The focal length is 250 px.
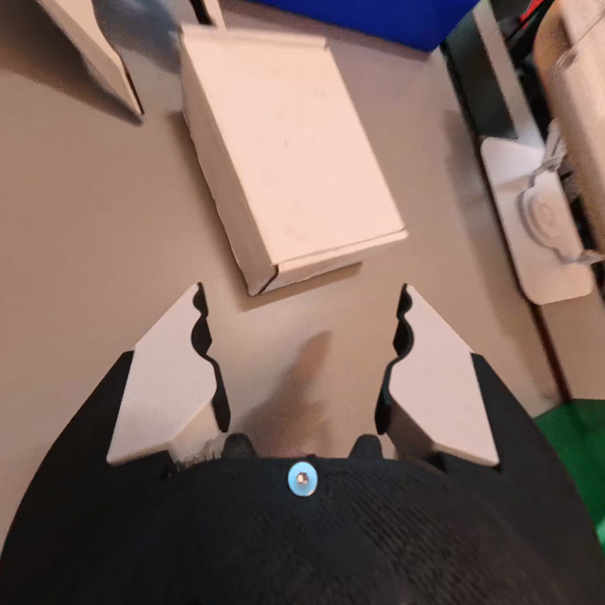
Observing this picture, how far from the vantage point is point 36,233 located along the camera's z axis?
0.148 meters

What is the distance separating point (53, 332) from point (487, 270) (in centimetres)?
38.6

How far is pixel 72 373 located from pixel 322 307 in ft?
0.534

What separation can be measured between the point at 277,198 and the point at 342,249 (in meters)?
0.049

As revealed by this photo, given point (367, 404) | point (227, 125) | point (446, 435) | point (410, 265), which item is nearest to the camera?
point (446, 435)

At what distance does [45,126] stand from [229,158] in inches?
4.91

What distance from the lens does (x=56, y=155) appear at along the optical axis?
15.9cm

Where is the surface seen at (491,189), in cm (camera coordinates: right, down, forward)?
(24.2, -14.5, 32.5)

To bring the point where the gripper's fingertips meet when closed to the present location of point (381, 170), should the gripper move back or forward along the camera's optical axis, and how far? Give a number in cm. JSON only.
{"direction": "forward", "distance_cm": 10.9}

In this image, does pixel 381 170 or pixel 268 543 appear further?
pixel 381 170

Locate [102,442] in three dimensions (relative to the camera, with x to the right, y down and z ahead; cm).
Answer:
(-4.7, 3.3, 5.9)

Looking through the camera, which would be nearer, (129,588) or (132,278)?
(129,588)

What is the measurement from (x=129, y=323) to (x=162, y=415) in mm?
116

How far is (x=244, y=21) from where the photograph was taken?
23.4 cm

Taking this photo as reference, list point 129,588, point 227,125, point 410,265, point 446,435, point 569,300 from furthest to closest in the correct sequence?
1. point 569,300
2. point 410,265
3. point 227,125
4. point 446,435
5. point 129,588

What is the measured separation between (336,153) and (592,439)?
29.8 centimetres

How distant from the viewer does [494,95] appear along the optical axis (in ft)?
1.228

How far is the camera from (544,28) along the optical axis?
0.770 feet

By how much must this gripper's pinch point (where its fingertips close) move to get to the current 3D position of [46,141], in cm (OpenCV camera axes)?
(-16.0, -8.6, 0.6)

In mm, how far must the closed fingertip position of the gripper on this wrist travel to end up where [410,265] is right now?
146

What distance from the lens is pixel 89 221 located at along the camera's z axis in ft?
0.521

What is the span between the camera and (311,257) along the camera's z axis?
0.148 metres

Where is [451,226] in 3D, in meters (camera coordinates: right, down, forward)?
(0.166, -0.085, 0.284)

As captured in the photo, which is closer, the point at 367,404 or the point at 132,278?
the point at 132,278

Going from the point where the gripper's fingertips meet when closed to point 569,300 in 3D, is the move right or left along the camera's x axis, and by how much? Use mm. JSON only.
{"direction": "right", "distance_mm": 358}

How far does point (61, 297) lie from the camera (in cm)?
14.6

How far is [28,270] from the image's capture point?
0.143 meters
